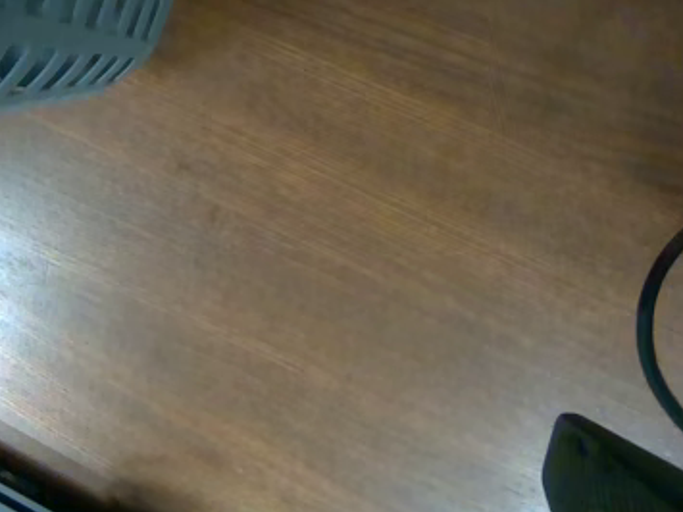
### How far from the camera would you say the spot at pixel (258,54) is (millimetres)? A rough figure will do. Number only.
331

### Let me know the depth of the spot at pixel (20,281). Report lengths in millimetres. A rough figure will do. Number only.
364

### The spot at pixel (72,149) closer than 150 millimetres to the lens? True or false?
false

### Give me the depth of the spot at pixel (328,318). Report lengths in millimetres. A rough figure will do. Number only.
356

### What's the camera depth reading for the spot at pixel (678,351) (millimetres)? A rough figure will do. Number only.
348

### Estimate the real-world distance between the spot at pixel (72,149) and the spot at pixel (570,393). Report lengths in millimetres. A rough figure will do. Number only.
308

